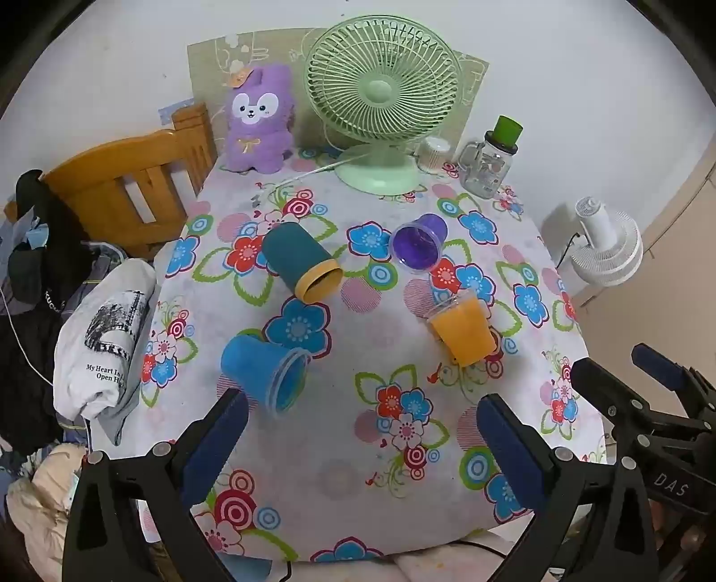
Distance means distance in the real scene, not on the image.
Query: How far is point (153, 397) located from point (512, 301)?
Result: About 544 mm.
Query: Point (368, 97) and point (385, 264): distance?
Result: About 243 mm.
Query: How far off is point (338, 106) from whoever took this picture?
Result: About 304 mm.
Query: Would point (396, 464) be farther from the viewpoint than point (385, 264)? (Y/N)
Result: N.
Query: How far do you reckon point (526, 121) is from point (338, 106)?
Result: About 496 mm.
